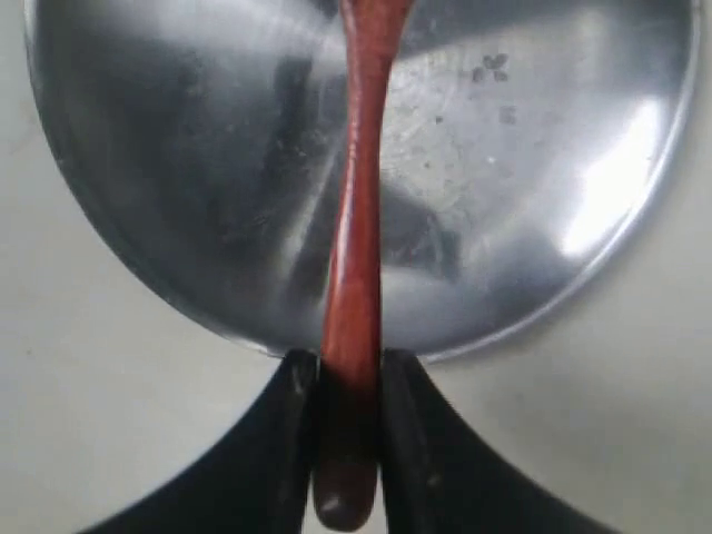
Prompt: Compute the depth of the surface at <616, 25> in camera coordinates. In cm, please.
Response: 17.7 cm

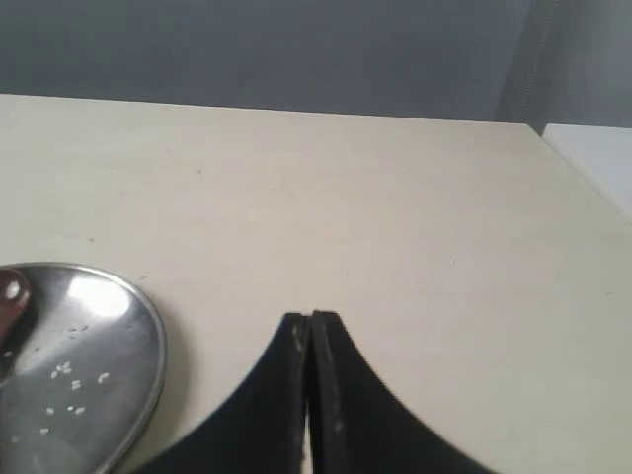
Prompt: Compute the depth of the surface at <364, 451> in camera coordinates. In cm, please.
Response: 6.4 cm

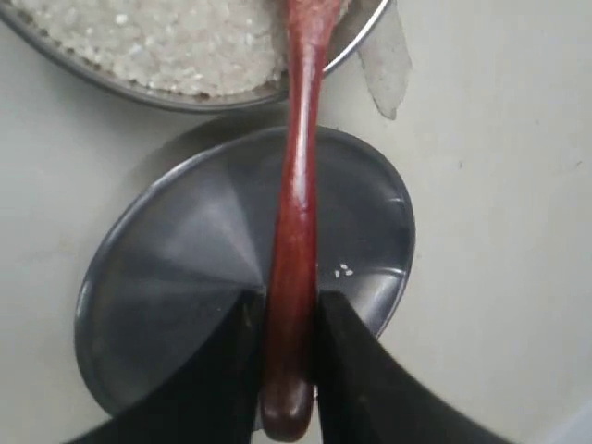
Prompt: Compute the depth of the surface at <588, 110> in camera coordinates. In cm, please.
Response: 35.6 cm

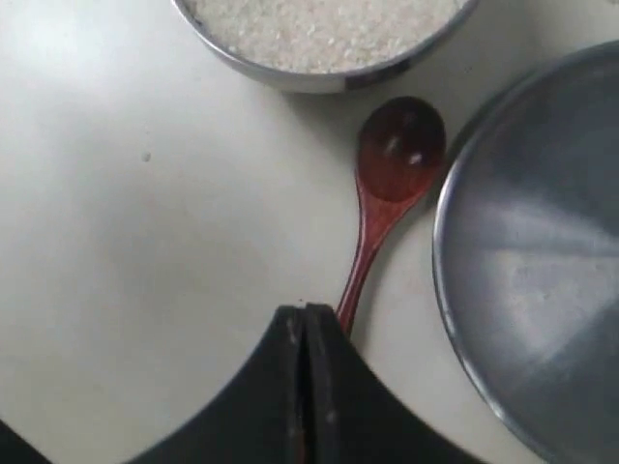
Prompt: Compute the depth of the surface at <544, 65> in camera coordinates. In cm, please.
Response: 23.3 cm

